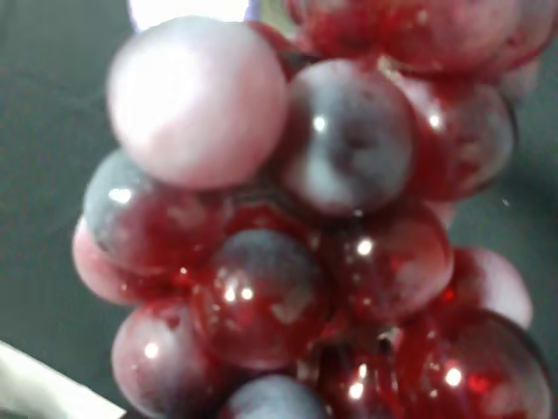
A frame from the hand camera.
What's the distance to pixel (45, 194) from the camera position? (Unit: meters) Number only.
0.420
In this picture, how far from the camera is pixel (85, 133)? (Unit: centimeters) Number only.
41.1
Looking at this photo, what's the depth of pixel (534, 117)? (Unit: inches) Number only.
13.3
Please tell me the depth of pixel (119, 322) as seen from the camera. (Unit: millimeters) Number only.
411
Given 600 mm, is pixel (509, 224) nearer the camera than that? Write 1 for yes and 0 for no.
1
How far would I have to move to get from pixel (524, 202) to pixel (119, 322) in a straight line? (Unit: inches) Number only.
11.9
